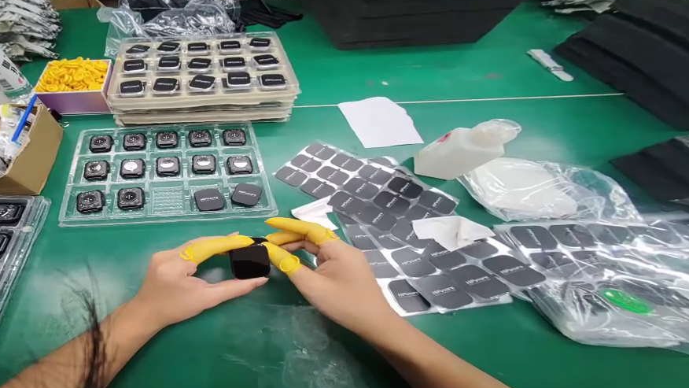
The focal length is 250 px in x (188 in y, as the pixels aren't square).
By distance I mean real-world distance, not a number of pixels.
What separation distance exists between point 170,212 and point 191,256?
0.140 meters

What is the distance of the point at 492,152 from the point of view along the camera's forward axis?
0.459 meters

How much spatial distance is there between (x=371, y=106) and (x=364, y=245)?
1.105 feet

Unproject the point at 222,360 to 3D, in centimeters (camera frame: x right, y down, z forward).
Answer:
(-10.8, 22.9, 23.1)

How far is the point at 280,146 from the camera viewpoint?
0.435 metres

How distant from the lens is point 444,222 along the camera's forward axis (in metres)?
0.450

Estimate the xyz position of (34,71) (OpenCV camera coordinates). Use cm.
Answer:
(-59.8, -36.5, 30.8)

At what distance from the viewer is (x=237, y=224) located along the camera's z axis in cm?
32.5

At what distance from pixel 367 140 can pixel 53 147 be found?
528 millimetres

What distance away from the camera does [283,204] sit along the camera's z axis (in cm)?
37.0

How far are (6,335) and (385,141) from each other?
63.6 centimetres

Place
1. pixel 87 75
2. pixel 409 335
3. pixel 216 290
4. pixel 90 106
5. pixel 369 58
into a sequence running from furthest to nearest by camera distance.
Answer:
pixel 369 58, pixel 90 106, pixel 87 75, pixel 409 335, pixel 216 290

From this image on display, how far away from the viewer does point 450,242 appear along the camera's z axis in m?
0.438

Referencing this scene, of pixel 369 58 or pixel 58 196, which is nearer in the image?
pixel 58 196

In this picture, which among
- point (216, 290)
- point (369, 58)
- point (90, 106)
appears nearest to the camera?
point (216, 290)

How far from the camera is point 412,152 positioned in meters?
0.527

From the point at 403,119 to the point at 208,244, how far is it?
0.462m

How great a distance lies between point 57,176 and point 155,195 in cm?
16.3

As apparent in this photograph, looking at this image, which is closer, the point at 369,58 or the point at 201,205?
the point at 201,205

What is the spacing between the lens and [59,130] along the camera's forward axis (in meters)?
0.260

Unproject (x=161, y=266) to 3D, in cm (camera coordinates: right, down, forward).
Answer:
(-14.2, 8.6, 17.7)

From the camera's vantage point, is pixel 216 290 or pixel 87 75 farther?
pixel 87 75

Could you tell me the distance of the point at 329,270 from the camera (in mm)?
250
